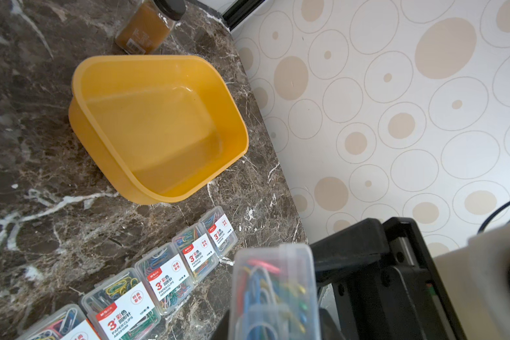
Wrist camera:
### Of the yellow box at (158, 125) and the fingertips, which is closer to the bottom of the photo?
the fingertips

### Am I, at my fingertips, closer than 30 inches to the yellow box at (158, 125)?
yes

